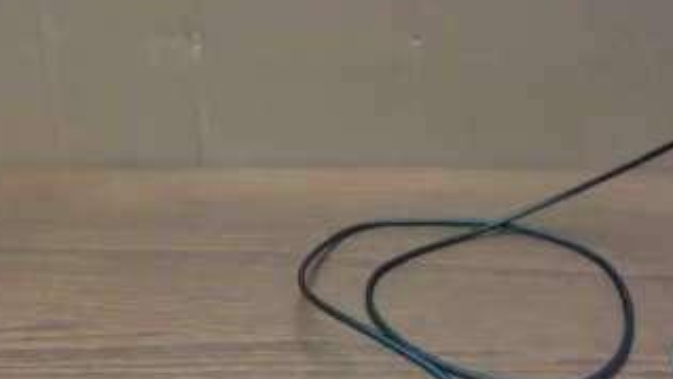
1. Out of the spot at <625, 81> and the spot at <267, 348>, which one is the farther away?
The spot at <625, 81>.
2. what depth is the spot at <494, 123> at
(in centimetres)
60.8 cm.
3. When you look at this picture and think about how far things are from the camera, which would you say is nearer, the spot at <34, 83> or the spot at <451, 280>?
The spot at <451, 280>.
